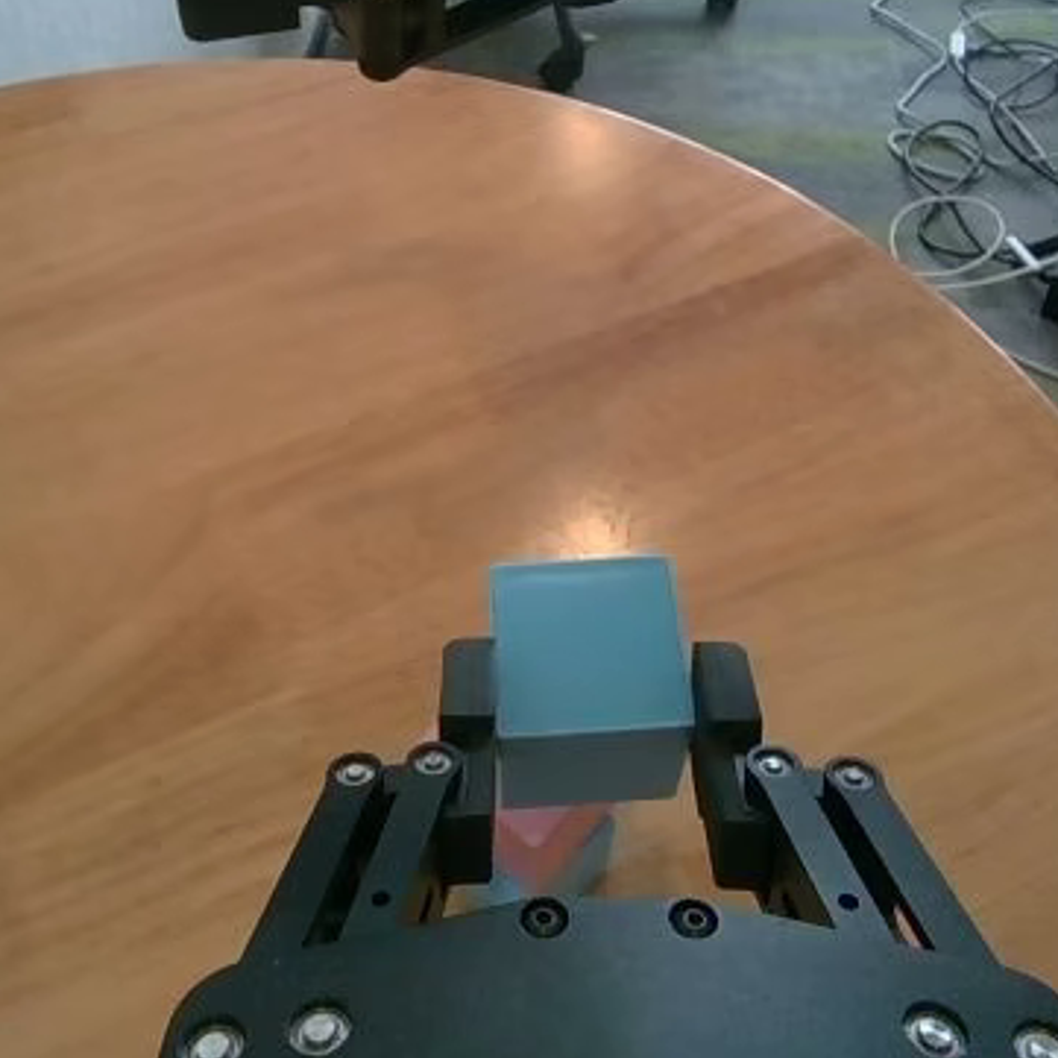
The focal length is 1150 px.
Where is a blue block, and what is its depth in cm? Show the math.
Position in the image: (590, 643)
Opposite edges: (586, 560), (598, 800)
Span in pixels = √((598 − 586)² + (800 − 560)²) = 240 px
True span ≈ 3.8 cm
Distance = focal length × true span / span in pixels = 1150 × 3.8 / 240 = 18.2 cm
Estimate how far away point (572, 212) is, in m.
0.410
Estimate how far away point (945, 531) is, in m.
0.319
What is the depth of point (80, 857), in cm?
26.5
